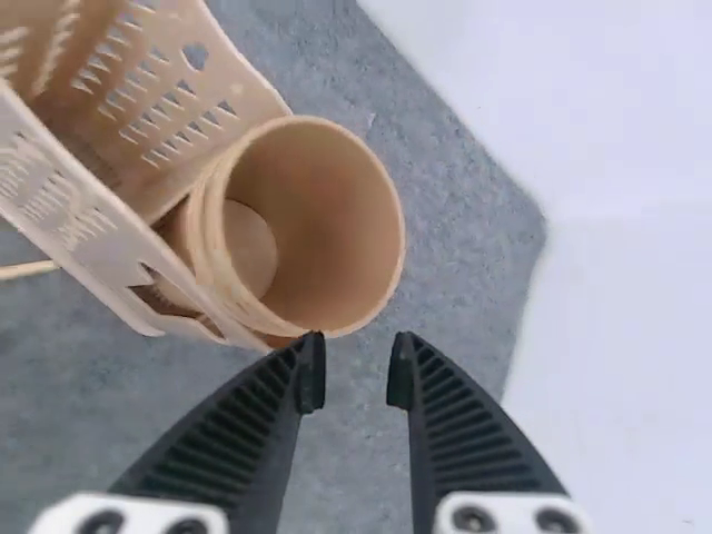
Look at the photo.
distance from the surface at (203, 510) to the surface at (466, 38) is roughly 0.468 m
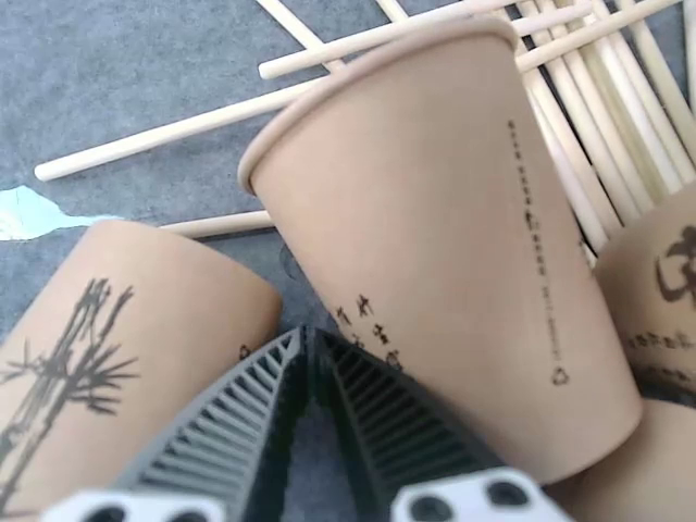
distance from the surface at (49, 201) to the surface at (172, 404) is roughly 0.100 m
